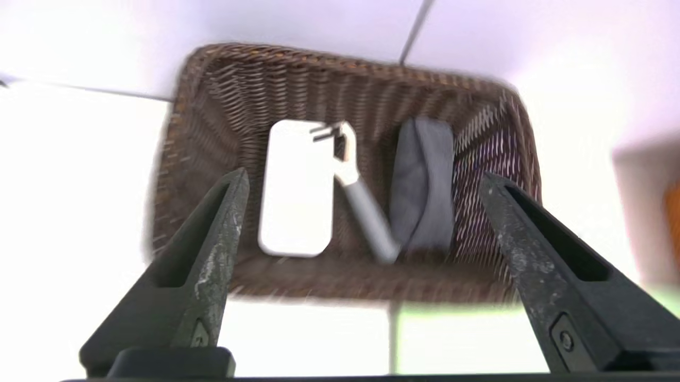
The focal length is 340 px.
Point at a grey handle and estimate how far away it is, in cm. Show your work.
Position in the image: (385, 248)
Edge pixels: (361, 227), (384, 216)
Span in pixels = sqrt((384 - 361)^2 + (227 - 216)^2) = 25 px
Real span: about 2.5 cm
Distance = focal length * real span / span in pixels = 340 * 2.5 / 25 = 34.0 cm
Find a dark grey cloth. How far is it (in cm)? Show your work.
Position in the image: (421, 205)
Edge pixels: (421, 118), (421, 248)
Span in pixels = 248 - 118 = 130 px
Real span: about 12.3 cm
Distance = focal length * real span / span in pixels = 340 * 12.3 / 130 = 32.2 cm
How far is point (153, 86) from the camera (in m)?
0.359
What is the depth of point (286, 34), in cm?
28.5
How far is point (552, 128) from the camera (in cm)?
38.7
